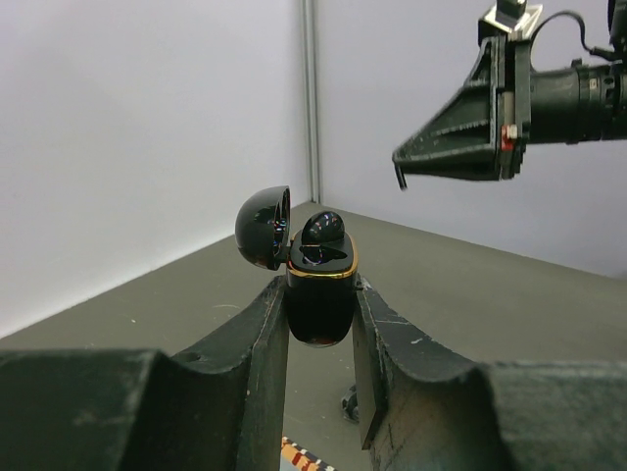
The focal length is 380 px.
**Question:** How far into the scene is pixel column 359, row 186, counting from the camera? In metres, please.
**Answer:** Roughly 0.969 m.

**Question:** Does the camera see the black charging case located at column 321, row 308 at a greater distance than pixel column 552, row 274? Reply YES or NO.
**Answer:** NO

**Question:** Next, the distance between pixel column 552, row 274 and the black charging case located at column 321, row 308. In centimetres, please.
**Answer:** About 67.4 cm, straight-line.

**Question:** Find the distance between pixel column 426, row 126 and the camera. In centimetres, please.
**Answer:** 32.2 cm.

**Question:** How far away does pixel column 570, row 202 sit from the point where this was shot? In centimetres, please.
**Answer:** The camera is 68.1 cm from pixel column 570, row 202.

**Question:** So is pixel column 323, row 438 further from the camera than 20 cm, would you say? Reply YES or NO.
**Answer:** YES

